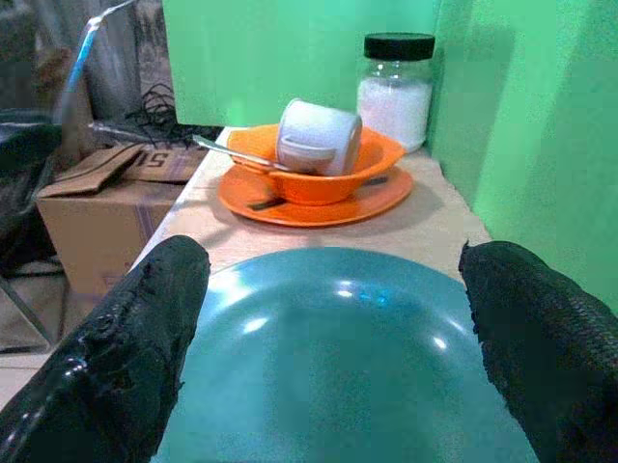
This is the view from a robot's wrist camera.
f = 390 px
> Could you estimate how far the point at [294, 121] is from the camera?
~40.8 cm
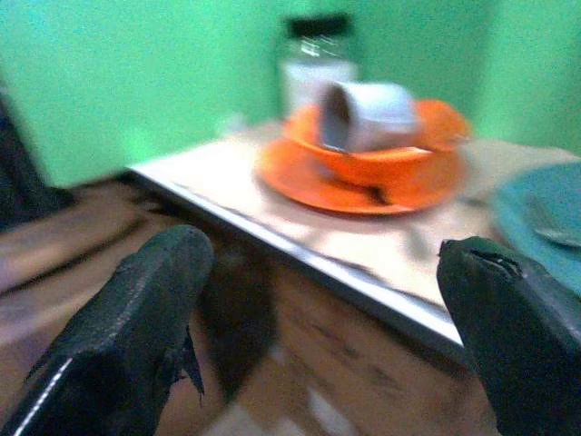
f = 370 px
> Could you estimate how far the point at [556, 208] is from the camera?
~30.7 cm
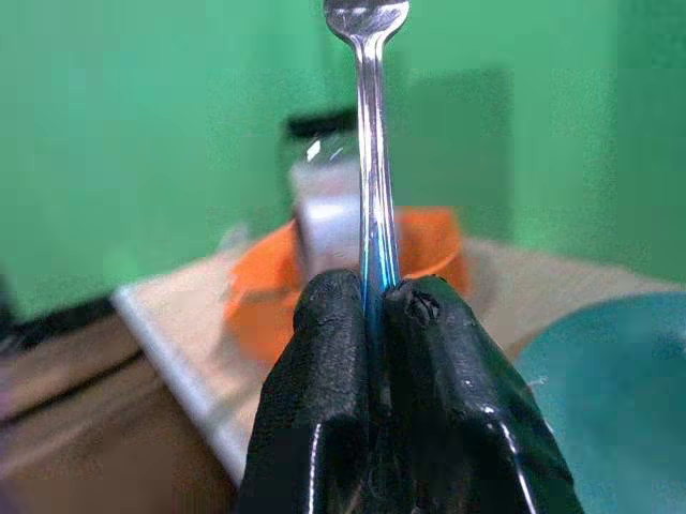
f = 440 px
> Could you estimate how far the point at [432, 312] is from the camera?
~7.2 cm
